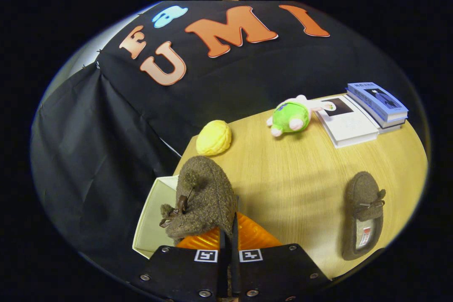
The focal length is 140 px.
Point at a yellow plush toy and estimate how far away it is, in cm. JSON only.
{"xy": [213, 141], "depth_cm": 51.8}
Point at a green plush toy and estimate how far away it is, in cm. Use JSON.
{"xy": [290, 118], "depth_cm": 36.0}
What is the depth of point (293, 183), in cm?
32.2
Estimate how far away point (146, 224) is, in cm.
27.2
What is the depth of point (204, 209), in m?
0.114
